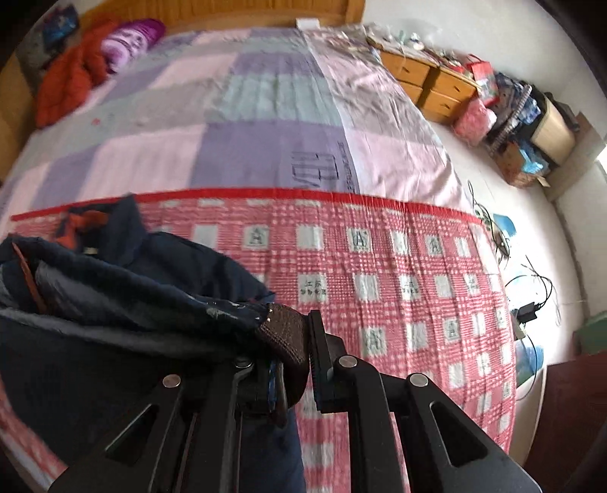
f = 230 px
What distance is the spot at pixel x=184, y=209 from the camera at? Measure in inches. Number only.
14.4
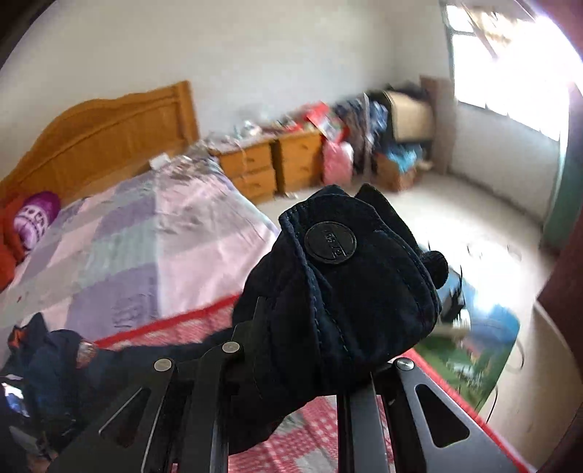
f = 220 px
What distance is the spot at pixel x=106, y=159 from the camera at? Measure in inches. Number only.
46.8
